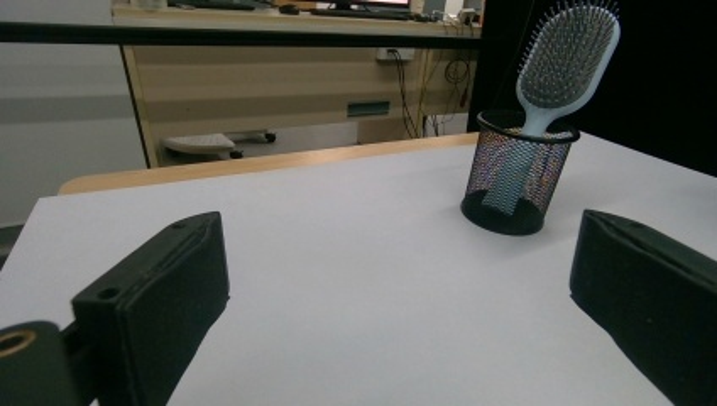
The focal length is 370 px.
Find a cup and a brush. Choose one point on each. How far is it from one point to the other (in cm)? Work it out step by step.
Cup: pixel (518, 161), depth ≈ 31.6 cm
Brush: pixel (575, 38), depth ≈ 33.5 cm
Difference in the image plane ≈ 13.1 cm
Depth difference = 33.5 − 31.6 = 1.9 cm
Distance = √(difference in the image plane² + depth difference²) = √(13.1² + 1.9²) = 13.2 cm
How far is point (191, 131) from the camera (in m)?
1.373
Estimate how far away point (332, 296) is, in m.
0.260
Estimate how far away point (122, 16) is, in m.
1.079
